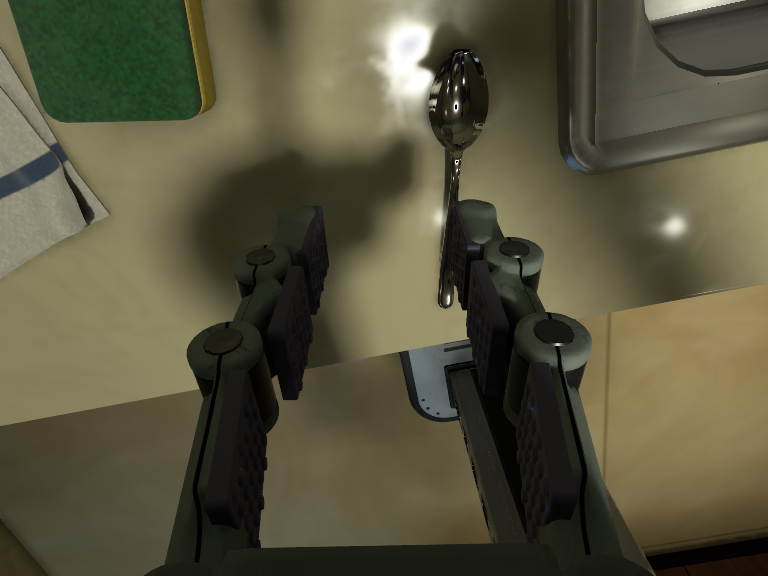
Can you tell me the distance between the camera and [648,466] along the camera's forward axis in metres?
1.677

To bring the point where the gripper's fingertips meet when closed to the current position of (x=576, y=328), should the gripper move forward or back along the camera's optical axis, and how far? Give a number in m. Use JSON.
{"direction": "back", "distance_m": 0.044}

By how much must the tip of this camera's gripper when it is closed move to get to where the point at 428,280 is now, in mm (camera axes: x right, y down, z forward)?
(25, 3, 140)

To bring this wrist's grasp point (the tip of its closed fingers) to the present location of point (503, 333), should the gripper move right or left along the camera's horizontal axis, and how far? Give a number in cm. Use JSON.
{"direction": "right", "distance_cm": 2.4}

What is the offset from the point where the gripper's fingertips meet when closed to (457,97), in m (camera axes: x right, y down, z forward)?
(0.035, -0.086, 0.092)

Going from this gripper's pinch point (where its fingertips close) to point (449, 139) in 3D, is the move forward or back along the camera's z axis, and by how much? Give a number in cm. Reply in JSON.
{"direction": "forward", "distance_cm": 9.7}

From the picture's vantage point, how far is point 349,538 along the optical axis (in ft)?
5.837

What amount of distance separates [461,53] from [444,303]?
0.134 m

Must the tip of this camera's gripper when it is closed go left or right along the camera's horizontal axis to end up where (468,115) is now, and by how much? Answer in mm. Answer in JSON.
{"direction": "right", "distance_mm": 41}

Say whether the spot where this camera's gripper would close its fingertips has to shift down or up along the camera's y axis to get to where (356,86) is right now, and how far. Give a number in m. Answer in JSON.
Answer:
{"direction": "up", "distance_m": 0.090}

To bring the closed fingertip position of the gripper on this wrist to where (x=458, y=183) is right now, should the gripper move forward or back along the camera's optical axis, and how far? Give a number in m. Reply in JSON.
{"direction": "forward", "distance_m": 0.101}

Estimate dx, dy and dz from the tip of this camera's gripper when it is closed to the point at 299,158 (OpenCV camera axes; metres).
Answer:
(-0.044, -0.059, 0.104)

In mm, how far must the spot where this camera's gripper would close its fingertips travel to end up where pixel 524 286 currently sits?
42

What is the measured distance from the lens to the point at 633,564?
0.197 ft

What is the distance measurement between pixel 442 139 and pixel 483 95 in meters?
0.027

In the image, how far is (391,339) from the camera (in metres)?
0.297

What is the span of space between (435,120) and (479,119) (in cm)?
2.1

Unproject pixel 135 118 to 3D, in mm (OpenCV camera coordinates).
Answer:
(-105, -72, 202)

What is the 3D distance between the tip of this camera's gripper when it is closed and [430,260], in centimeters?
13.7

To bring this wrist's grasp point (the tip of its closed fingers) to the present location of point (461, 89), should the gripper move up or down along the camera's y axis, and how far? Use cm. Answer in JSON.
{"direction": "up", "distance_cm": 8.9}
